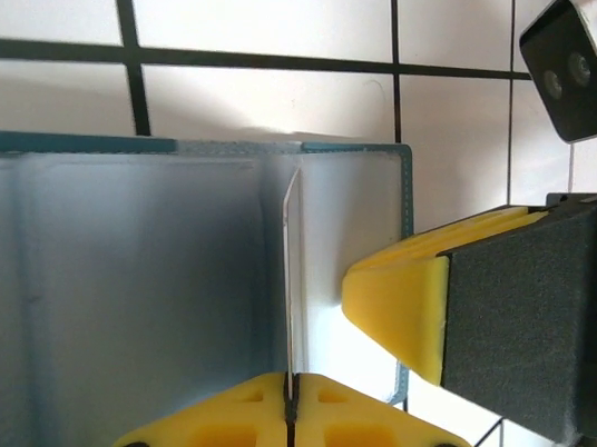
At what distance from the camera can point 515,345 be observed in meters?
0.111

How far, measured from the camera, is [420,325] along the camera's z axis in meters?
0.117

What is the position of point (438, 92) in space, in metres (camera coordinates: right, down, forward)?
(0.057, -0.054, 0.184)

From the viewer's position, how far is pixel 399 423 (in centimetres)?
6.9

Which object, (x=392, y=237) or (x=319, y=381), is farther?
(x=392, y=237)

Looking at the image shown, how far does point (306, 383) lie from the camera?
0.083 m

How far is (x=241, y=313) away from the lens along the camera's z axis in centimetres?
11.4

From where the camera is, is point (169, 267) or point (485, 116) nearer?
point (169, 267)

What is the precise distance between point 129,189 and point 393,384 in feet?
0.422

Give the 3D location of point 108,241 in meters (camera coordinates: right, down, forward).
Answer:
(-0.040, 0.004, 0.091)

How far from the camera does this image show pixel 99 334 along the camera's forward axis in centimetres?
9.0

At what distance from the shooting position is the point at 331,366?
0.144 meters

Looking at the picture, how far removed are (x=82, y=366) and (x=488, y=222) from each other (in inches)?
4.69

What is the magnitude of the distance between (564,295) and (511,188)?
0.149m

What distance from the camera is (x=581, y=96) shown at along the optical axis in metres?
0.138

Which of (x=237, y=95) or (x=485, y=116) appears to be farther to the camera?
(x=485, y=116)

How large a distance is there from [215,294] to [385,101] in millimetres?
96
